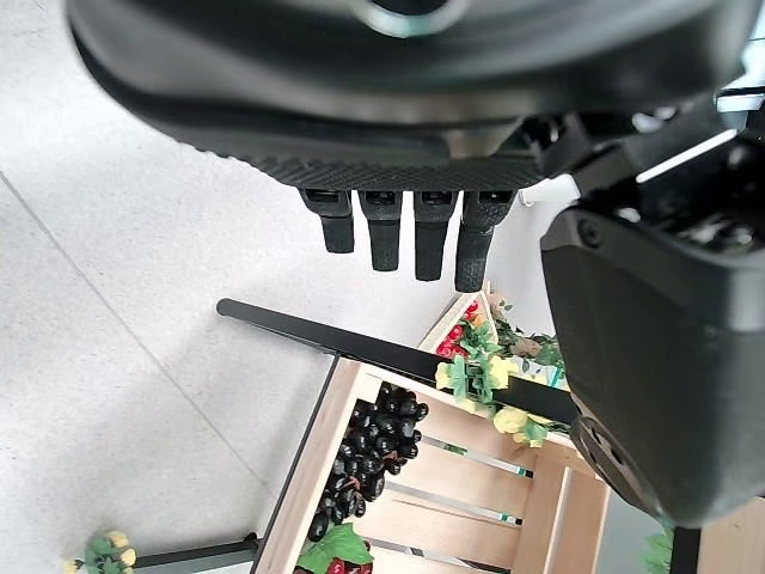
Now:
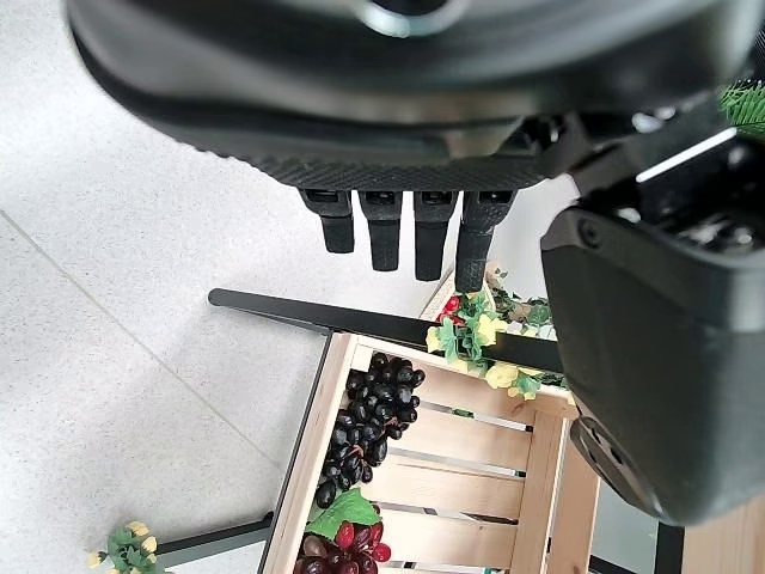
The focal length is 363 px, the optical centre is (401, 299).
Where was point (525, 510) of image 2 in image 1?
[519, 560]
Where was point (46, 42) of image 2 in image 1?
hidden
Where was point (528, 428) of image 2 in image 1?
[528, 473]
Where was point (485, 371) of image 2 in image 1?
[493, 414]
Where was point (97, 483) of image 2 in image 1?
[82, 487]
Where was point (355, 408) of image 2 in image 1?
[355, 437]
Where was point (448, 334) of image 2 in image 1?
[459, 372]
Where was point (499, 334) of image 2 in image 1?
[511, 378]
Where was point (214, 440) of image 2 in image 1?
[204, 453]
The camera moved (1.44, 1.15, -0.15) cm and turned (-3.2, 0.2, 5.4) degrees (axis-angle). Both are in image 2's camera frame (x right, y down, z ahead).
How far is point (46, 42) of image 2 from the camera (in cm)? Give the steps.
Match in image 1: hidden, so can't triangulate
Depth by eye ≈ 44.0 cm
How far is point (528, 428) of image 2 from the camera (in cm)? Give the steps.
Match in image 1: (528, 473)
Lens distortion: small
Corrected for the turn = (528, 473) rotated by (3.2, -0.2, -5.4) degrees = (538, 436)
Parallax in x = 538 - 528 = 10 px
Pixels from centre = 538 - 401 = 137 px
Depth = (focal length · move right - pixels from centre · move ahead) / parallax = (363 · 1.44 - 137 · (-0.15)) / 10 = (522.72 - (-20.55)) / 10 = 543.27 / 10 = 54.3 cm
